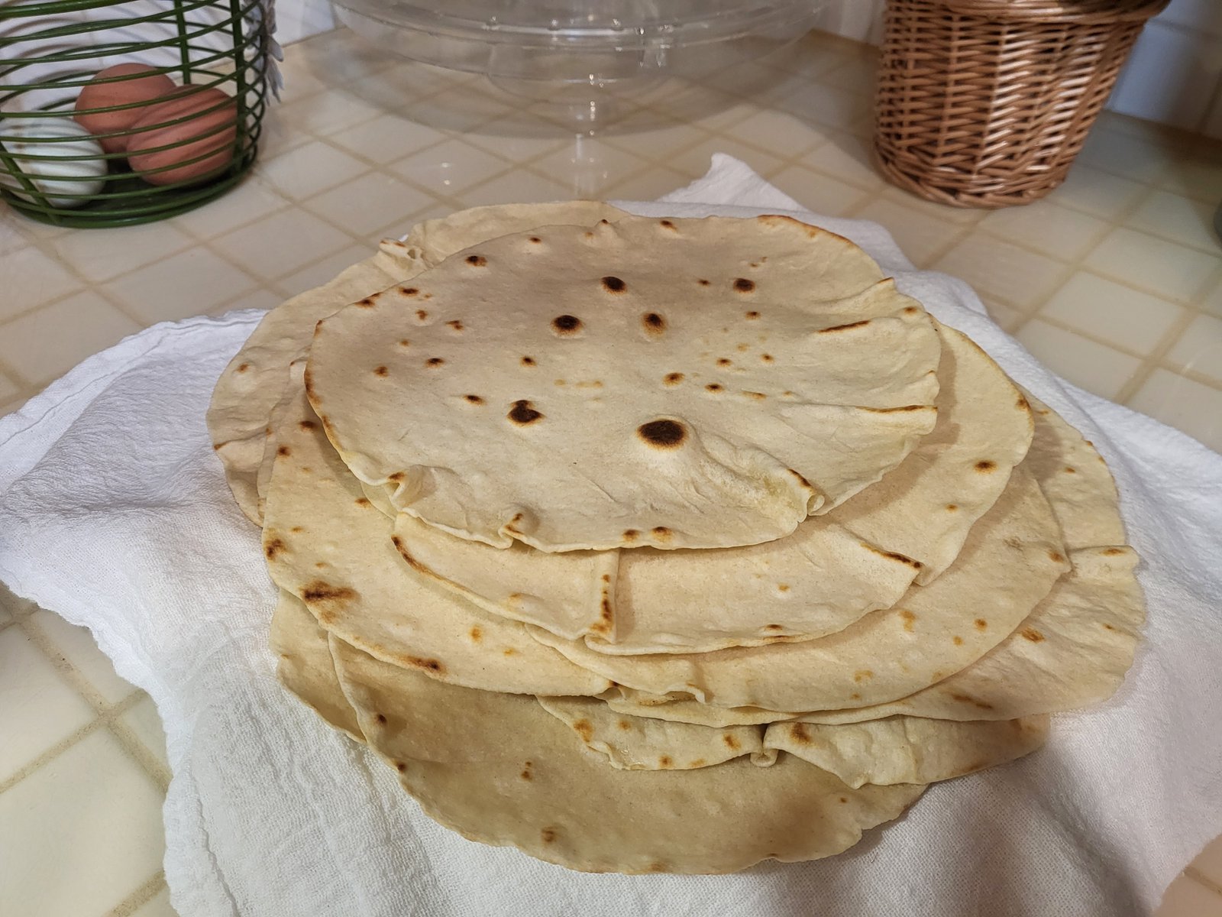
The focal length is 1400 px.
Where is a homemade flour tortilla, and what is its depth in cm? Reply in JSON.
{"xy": [761, 572], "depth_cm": 40.9}
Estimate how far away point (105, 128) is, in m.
0.681
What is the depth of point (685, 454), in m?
0.425
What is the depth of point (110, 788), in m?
0.443
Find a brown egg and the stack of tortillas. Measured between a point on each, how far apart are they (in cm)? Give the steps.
Brown egg: pixel (183, 136), depth ≈ 68.5 cm
Stack of tortillas: pixel (664, 532), depth ≈ 40.0 cm
Gap across the image ≈ 28.7 cm
Depth gap = 68.5 - 40.0 = 28.5 cm
Distance = √(gap across the image² + depth gap²) = √(28.7² + 28.5²) = 40.4 cm
